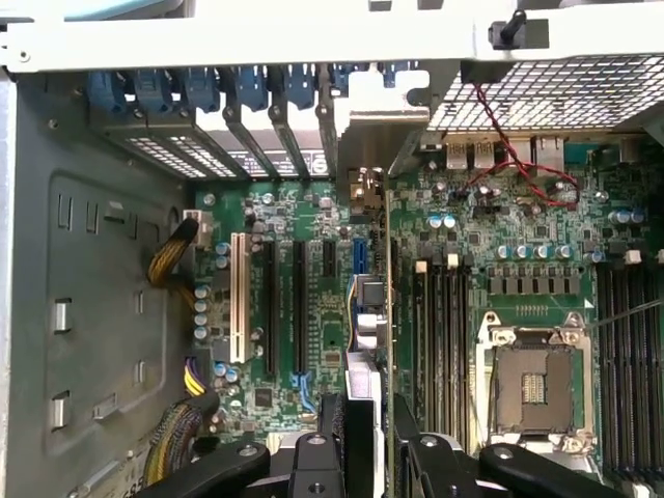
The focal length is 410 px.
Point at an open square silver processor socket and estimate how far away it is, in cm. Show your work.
Pixel: (531, 384)
Opposite edges: (476, 392), (591, 392)
Span in the image = 591 - 476 = 115 px
Real span ≈ 7.7 cm
Depth = focal length · real span / span in the image = 410 · 7.7 / 115 = 27.5 cm
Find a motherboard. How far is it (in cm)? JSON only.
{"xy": [519, 238], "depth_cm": 27.8}
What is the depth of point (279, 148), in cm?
21.9
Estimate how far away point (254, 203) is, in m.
0.288
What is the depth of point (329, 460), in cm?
9.7
